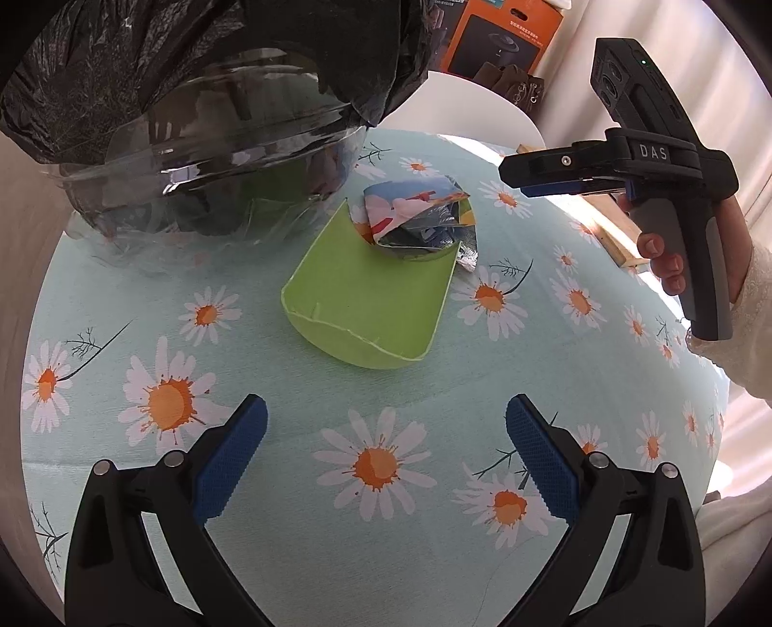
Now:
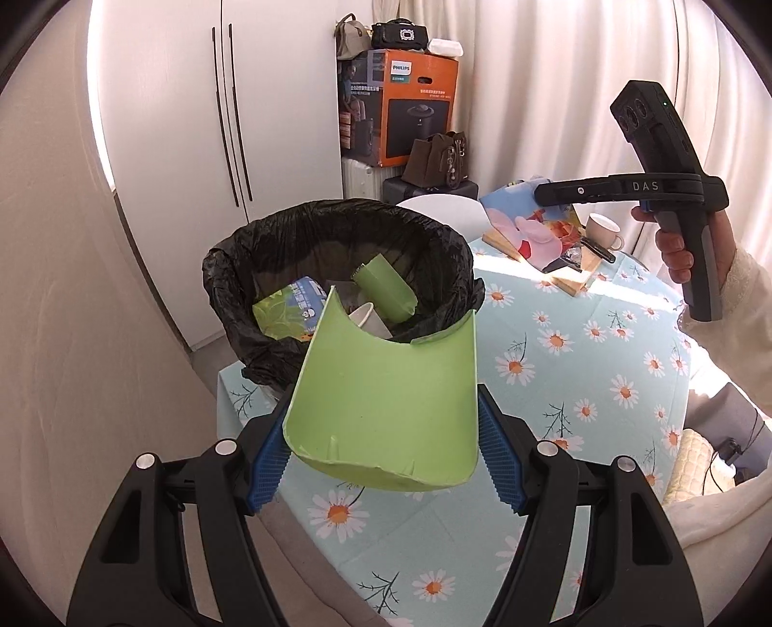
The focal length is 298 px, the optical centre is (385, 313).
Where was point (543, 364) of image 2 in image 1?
[548, 321]
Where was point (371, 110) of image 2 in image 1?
[449, 20]
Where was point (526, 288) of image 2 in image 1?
[555, 217]
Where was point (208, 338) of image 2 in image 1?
hidden
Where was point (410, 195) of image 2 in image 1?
hidden
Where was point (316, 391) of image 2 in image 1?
moved
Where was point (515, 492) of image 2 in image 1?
on the gripper
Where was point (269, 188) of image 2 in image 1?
hidden
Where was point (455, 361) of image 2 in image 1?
moved
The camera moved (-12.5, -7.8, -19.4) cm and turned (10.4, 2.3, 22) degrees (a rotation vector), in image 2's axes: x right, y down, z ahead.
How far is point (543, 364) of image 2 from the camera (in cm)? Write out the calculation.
Match in image 1: (548, 321)
Lens distortion: too large to triangulate
Depth ≈ 39.7 cm
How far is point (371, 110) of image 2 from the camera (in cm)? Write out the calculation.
Match in image 1: (449, 20)
Lens distortion: too large to triangulate
Depth ≈ 99.9 cm
